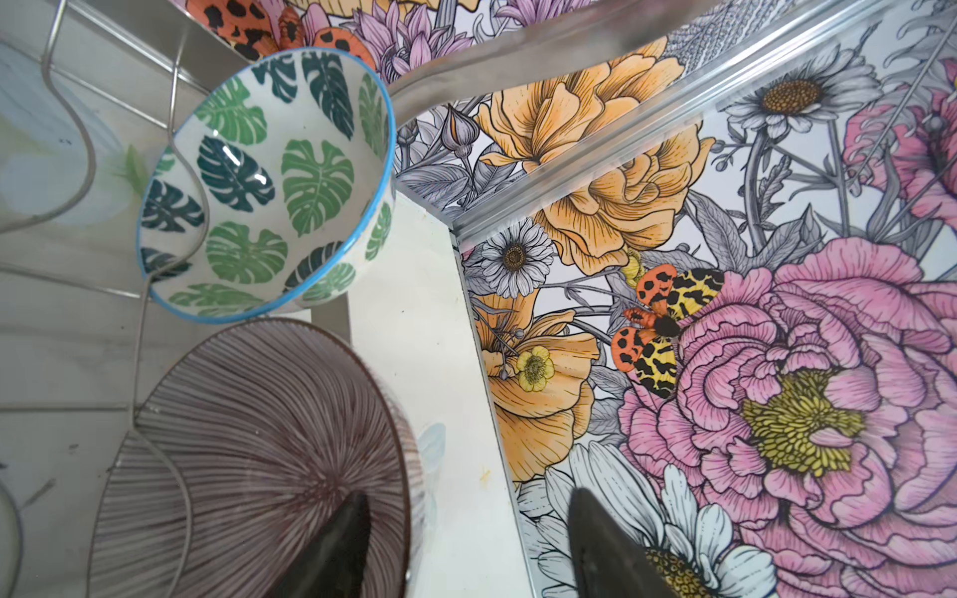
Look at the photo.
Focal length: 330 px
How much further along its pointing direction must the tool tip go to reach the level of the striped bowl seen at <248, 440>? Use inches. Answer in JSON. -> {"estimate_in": 1.4}
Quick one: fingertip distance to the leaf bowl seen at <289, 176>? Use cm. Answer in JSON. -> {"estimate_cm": 18.2}
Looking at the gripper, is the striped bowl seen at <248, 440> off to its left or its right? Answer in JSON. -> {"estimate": "left"}
